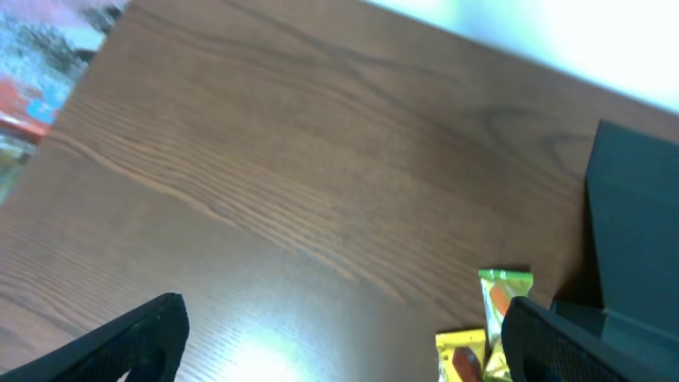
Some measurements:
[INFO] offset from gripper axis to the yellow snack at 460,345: 13.1 centimeters right; 24.6 centimeters down
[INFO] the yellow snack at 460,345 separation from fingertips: 33.9 centimeters
